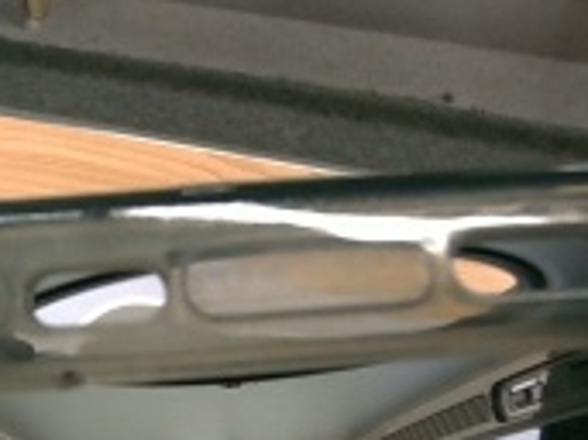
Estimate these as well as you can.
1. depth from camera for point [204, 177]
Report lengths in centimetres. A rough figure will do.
About 42 centimetres.
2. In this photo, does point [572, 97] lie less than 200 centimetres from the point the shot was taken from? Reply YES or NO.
YES
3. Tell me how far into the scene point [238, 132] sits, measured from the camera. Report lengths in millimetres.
That's 1368 millimetres.
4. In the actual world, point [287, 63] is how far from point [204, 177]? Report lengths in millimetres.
Straight line: 1109 millimetres.
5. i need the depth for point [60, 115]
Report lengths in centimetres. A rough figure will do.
I'd say 135 centimetres.
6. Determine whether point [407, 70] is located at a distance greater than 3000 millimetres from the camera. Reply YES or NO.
NO
